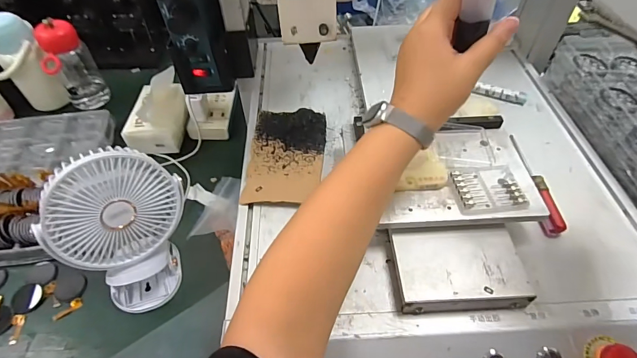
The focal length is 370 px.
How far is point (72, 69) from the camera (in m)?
0.689
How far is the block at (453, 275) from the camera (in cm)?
36.5
